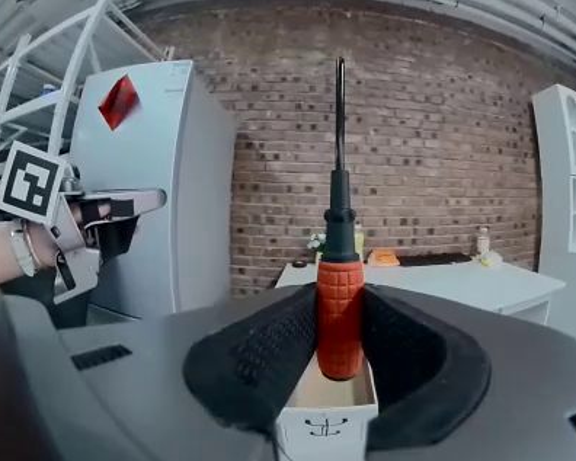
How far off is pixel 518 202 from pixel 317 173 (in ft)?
4.534

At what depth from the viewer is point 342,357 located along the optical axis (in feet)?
0.364

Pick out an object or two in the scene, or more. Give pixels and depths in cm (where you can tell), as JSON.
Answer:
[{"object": "drawer", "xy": [328, 406]}, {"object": "screwdriver", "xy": [339, 301], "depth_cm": 10.7}]

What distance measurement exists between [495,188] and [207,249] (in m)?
1.650

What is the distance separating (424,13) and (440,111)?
2.591 ft

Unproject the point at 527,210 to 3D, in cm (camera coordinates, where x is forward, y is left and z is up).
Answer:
(95.0, -160.3, 4.3)

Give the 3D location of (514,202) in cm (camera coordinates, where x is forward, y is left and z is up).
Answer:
(96.4, -146.4, 10.1)

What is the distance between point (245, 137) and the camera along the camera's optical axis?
3.819ft

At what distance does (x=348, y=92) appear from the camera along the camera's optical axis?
103.4 cm

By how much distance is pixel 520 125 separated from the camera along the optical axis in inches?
33.68

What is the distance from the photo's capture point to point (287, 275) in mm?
1030

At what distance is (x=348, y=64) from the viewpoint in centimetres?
100.3

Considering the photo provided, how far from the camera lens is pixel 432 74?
3.024ft

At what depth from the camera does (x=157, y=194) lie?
292mm

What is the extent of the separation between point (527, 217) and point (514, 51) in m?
1.345
